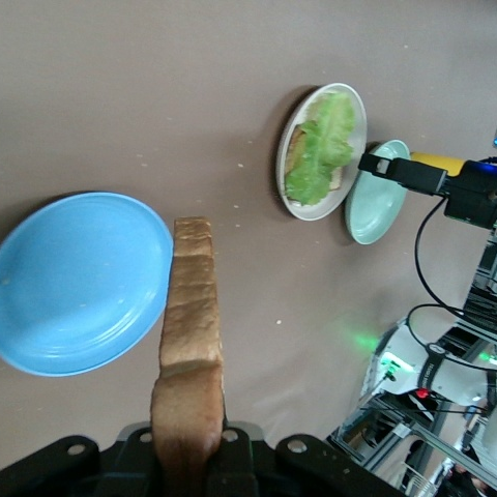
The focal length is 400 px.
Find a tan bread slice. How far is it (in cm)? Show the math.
Pixel: (187, 396)
Opposite edges: (159, 357), (222, 357)
Size in the image = 222 - 159 = 63 px
Real size ≈ 1.9 cm
Depth = focal length × real size / size in the image = 400 × 1.9 / 63 = 12.1 cm
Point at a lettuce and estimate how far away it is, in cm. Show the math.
Pixel: (323, 150)
Opposite edges: (298, 200), (348, 95)
Size in the image = √((348 - 298)² + (200 - 95)²) = 116 px
Real size ≈ 16.2 cm
Depth = focal length × real size / size in the image = 400 × 16.2 / 116 = 55.9 cm
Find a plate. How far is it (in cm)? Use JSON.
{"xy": [75, 285], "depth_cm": 40.7}
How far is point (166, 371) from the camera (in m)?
0.120
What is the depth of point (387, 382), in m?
1.148
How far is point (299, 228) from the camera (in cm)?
64.6
